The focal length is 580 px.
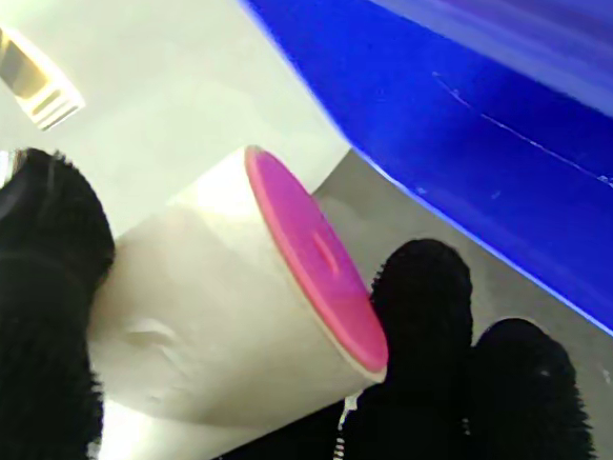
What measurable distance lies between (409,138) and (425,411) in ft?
0.619

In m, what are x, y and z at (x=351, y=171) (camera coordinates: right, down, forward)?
(0.031, -0.042, 0.438)

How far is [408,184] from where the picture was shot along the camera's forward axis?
28.3 centimetres

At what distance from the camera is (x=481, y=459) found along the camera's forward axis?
0.113 m

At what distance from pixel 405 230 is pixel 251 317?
320 millimetres

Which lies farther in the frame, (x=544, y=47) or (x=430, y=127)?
(x=430, y=127)

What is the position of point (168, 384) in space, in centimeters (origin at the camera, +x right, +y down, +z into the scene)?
(-2.3, 2.6, 9.2)

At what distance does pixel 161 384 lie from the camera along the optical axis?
0.092 m

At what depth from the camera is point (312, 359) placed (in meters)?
0.090

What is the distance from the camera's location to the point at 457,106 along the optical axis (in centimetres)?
29.6

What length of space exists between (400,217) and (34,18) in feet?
1.824

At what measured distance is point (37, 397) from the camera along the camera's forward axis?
63 millimetres

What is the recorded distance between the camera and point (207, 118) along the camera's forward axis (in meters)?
0.567

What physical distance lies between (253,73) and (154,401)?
1.647ft

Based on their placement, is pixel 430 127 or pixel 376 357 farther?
pixel 430 127

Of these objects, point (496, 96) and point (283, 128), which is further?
point (283, 128)

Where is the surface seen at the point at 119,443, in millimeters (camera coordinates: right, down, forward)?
(-34, 38, 96)

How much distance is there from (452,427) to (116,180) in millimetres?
524

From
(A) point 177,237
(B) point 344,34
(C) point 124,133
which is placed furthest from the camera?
(C) point 124,133

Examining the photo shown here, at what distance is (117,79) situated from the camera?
63.7 cm

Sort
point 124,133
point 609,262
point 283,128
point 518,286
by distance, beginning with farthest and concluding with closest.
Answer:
1. point 124,133
2. point 283,128
3. point 518,286
4. point 609,262

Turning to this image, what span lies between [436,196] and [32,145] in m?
0.530

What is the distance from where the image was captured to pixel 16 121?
26.29 inches
